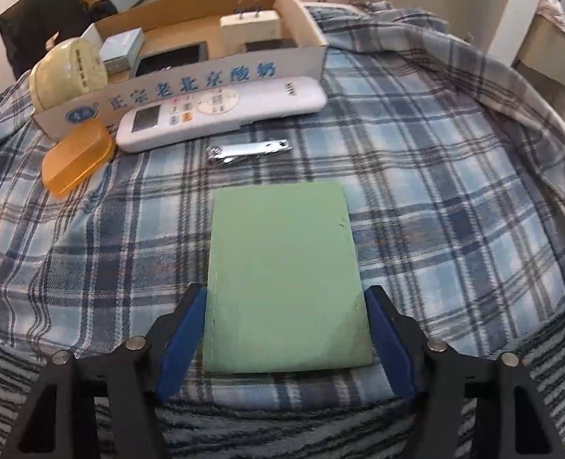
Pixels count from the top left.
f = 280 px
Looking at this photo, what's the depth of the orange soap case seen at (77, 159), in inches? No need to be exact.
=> Estimated at 6 inches.
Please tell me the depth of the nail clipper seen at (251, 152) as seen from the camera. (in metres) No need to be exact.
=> Depth: 0.16 metres.
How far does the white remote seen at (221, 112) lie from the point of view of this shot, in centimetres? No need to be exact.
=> Close to 16 centimetres.
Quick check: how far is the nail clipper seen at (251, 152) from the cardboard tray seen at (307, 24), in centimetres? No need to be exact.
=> Roughly 13 centimetres.
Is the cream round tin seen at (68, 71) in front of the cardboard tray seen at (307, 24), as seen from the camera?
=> Yep.
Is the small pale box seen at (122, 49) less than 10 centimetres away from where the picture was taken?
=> Nope.
